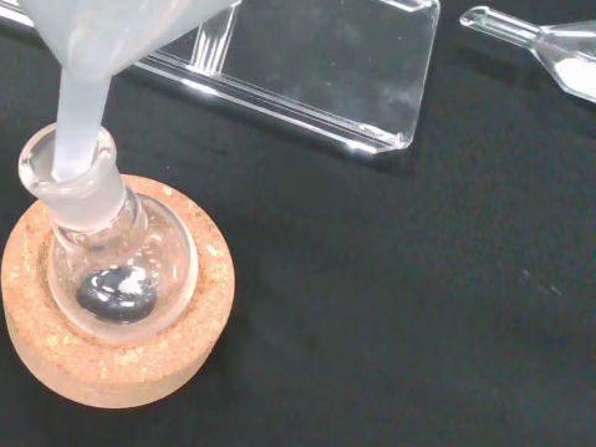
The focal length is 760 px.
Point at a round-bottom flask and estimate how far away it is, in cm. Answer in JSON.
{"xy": [121, 257], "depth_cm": 23.5}
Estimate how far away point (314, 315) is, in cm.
29.4
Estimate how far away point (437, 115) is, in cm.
35.0
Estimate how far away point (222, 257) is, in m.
0.264
